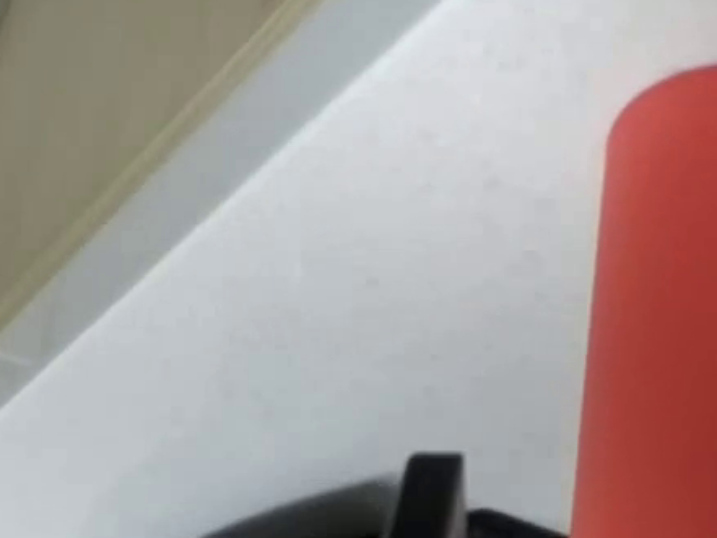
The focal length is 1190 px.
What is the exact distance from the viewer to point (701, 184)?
244 mm

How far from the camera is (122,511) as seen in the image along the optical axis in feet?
1.710

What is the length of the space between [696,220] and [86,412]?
0.274 metres

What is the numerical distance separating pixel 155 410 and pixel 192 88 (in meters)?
0.116

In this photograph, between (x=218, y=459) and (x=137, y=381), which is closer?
(x=137, y=381)

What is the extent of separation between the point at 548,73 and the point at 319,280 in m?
0.109

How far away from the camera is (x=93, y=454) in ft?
1.565

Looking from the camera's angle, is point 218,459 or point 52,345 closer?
point 52,345

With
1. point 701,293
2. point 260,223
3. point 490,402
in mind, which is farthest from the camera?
point 490,402

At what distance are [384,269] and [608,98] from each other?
95 mm

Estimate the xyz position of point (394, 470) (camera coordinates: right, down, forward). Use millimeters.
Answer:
(14, 79, 466)

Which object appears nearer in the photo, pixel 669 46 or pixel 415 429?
pixel 669 46

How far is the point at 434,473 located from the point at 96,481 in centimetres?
37.5

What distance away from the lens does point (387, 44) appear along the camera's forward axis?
0.932 feet

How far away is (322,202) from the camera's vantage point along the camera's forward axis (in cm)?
32.9

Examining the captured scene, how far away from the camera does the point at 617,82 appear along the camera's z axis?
279 millimetres

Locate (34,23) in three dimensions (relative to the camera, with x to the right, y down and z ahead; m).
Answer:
(-0.197, -0.151, 0.810)

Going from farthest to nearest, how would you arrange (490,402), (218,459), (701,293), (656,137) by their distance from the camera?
(218,459) > (490,402) > (656,137) > (701,293)

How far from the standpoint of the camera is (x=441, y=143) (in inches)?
12.01

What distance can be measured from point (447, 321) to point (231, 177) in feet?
0.264

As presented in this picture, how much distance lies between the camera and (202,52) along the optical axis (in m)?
0.461

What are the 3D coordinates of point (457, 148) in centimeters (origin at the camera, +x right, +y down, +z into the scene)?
(2.5, -3.0, 30.5)

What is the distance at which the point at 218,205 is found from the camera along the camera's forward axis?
33.9 centimetres
